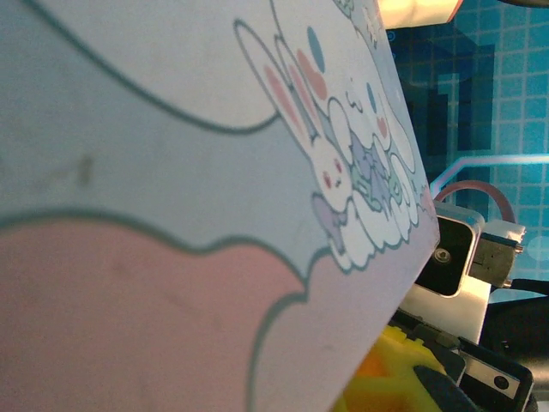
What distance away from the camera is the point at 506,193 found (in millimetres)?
573

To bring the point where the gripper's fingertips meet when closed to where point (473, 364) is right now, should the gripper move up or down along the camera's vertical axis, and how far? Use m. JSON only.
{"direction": "down", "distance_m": 0.045}

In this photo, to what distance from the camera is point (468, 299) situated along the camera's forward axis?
17.2 centimetres

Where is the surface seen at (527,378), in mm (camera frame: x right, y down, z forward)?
(120, 82, 157)

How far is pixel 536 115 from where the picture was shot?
0.548m

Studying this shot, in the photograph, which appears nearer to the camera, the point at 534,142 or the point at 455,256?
the point at 455,256

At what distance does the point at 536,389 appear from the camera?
195mm

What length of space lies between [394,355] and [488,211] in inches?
24.89

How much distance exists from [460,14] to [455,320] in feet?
1.946

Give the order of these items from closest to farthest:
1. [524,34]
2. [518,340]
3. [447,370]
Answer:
1. [447,370]
2. [518,340]
3. [524,34]

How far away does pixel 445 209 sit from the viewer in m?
0.174

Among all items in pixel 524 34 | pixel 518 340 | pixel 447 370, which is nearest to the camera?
pixel 447 370

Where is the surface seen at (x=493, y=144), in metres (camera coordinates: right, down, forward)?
(0.379, -0.105, 0.572)

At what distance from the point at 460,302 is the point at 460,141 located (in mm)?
503

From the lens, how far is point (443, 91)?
1.929 feet

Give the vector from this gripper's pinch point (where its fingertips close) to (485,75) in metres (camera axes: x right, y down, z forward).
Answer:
(0.359, -0.256, 0.471)

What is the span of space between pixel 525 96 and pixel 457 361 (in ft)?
1.896

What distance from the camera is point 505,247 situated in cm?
15.8

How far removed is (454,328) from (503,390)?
0.108 feet

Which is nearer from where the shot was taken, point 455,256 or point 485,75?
point 455,256

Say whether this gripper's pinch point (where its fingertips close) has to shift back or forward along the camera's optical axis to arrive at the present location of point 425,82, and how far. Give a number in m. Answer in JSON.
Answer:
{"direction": "forward", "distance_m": 0.502}

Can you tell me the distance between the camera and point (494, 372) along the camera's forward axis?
161mm

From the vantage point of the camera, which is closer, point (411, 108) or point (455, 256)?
point (455, 256)

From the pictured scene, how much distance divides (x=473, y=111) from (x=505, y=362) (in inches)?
20.97

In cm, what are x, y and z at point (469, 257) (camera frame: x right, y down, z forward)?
(9.4, 2.5, 16.0)

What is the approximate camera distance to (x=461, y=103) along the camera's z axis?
0.581m

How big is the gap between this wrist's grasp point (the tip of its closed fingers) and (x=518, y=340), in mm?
199
